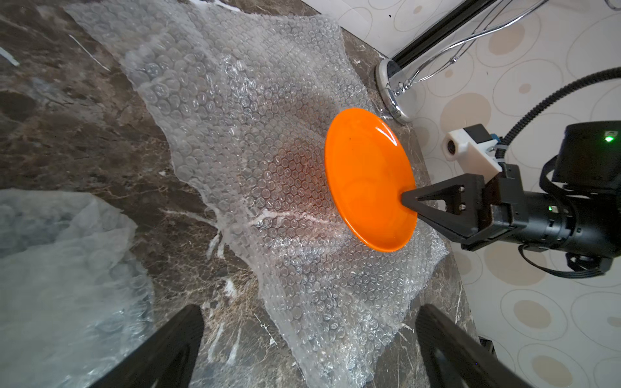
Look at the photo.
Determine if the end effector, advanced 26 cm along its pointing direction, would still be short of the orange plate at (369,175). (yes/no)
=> no
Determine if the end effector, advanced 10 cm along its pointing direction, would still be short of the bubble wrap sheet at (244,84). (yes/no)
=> yes
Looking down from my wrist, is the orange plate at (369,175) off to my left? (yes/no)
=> no
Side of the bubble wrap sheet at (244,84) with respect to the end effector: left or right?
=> left
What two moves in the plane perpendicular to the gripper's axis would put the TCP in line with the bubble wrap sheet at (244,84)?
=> 6.9 cm to the left and 8.1 cm up
